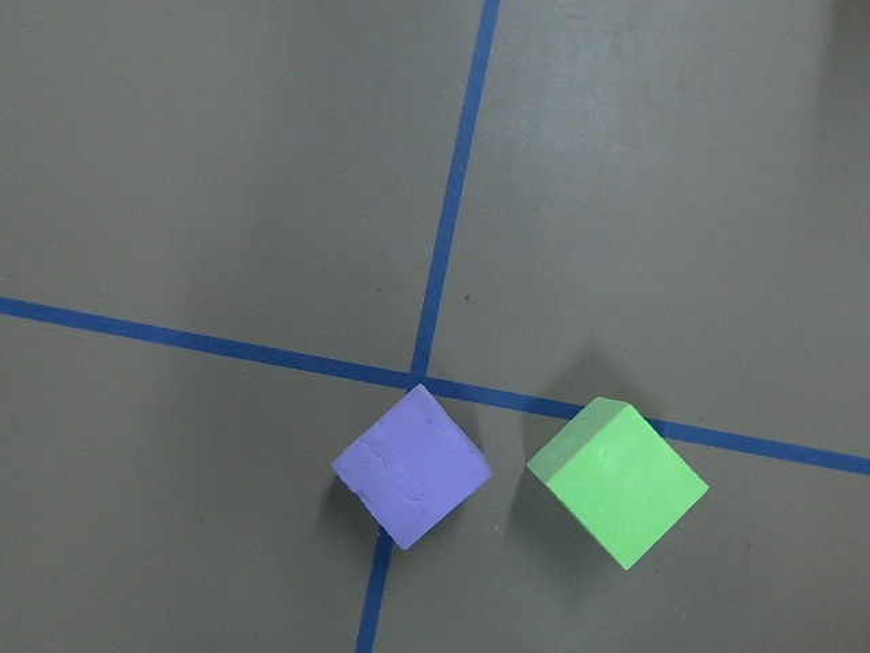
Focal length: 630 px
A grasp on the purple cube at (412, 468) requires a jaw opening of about 6 cm.
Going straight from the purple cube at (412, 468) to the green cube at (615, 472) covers 10 cm.
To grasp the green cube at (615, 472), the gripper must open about 8 cm.
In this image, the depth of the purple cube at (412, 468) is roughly 32 cm.
